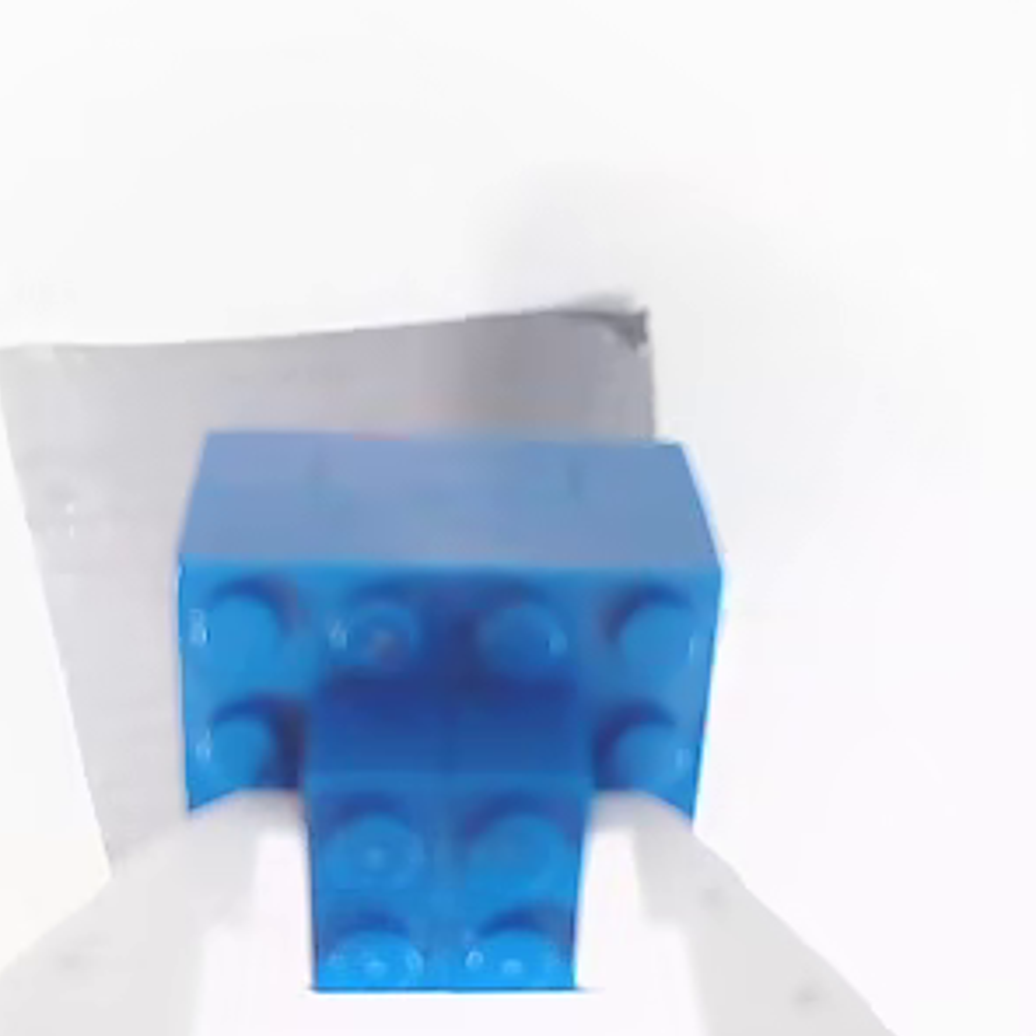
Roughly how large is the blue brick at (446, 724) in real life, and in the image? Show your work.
Physical size ≈ 3.7 cm
Endpoints: (440, 983), (453, 437)
Apparent size = sqrt((453 - 440)^2 + (983 - 437)^2) = 546 px
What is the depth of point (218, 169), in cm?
14.2
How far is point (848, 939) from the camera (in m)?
0.169
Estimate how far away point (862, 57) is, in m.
0.134
